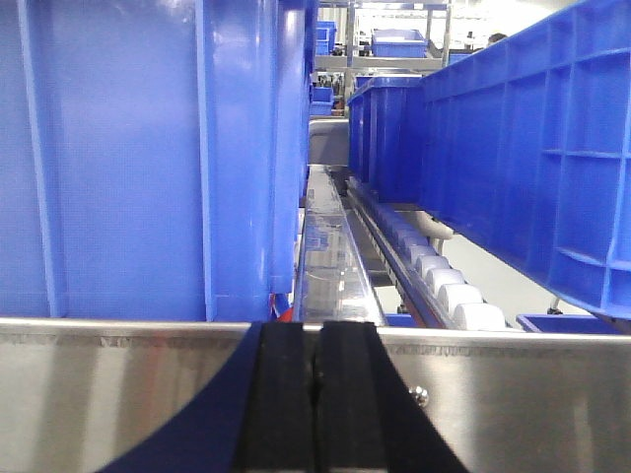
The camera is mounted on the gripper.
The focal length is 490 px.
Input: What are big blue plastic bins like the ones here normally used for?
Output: They are normally used for storing and carrying items.
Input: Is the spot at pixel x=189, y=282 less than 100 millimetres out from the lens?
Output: No.
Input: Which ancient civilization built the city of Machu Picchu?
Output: The Inca civilization built Machu Picchu.
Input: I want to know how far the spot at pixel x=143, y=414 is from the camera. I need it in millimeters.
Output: 190
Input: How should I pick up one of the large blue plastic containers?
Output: Hold it firmly with both hands on opposite sides and keep it level as you lift.
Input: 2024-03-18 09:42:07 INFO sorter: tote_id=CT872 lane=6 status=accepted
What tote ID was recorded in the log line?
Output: CT872
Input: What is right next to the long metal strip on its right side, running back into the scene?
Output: A row of small white rollers runs along the right side of the metal strip.
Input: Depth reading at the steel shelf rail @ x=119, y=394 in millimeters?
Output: 191
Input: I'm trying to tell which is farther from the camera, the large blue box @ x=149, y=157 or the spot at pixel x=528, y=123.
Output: spot at pixel x=528, y=123
